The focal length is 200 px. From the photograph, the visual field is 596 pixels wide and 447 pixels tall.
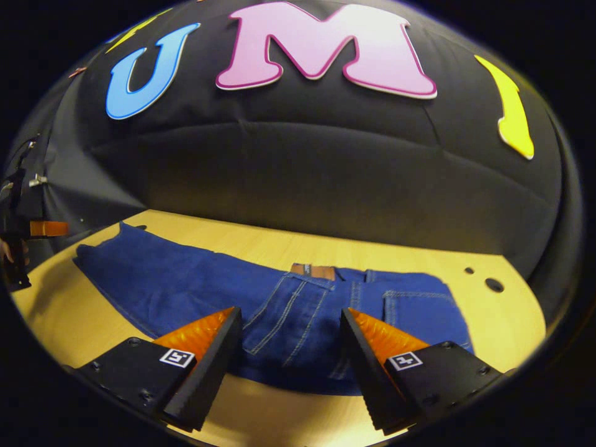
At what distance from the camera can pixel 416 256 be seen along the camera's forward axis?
0.361 m

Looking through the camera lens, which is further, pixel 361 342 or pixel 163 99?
pixel 163 99

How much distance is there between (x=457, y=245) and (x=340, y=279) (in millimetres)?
321

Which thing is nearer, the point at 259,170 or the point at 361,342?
the point at 361,342

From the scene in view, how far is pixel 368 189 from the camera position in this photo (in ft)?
1.092

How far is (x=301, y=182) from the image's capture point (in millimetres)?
358

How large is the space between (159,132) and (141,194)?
11.42 inches

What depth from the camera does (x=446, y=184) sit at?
0.918 ft

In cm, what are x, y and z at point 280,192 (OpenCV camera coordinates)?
(-3.3, -6.9, 38.5)

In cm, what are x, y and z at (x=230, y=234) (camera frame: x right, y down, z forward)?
(-15.8, 2.8, 44.3)

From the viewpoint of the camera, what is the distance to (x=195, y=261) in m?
0.264

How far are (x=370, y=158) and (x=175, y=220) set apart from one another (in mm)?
533

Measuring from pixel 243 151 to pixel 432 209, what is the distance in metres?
0.379

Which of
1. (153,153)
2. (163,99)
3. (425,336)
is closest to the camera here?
(425,336)

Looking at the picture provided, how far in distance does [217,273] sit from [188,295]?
5.5 centimetres

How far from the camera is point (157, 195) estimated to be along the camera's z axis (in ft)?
1.585

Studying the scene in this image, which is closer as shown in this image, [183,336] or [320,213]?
[183,336]

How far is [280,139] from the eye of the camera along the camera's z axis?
0.310 metres

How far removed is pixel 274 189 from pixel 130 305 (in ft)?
1.111

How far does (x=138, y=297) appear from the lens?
18.2cm

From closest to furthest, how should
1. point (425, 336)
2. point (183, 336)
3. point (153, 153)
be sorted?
1. point (183, 336)
2. point (425, 336)
3. point (153, 153)

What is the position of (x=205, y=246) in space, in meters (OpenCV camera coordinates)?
(-0.196, 0.056, 0.388)

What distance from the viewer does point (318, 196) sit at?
1.213 feet
